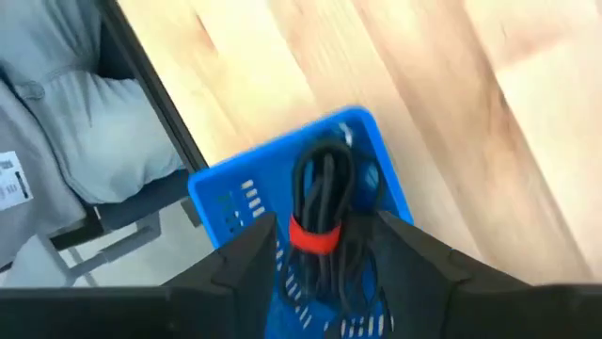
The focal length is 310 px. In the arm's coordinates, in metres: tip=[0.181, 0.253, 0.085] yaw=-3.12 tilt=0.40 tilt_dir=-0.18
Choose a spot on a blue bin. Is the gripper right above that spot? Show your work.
Blue bin: pixel (226, 197)
Going straight down, the gripper lands at: (359, 180)
Error right in the picture ≈ -0.083 m
Error up in the picture ≈ -0.022 m
Picture right, in the arm's axes = (cos(yaw), sin(yaw)) = (cos(-3.12), sin(-3.12)) = (-1.000, -0.022)
Picture up, in the arm's axes = (-sin(yaw), cos(yaw)) = (0.022, -1.000)
Move = error right * picture right + error up * picture up = -0.083 * (-1.000, -0.022) + (-0.022) * (0.022, -1.000) = (0.083, 0.024) m
New position = tip + move = (0.181, 0.253) + (0.083, 0.024) = (0.264, 0.277) m
Length of the move = sqrt(0.083^2 + 0.024^2) = 0.086 m
Lined up (within 0.02 m)? 0.086 >= 0.02, so no
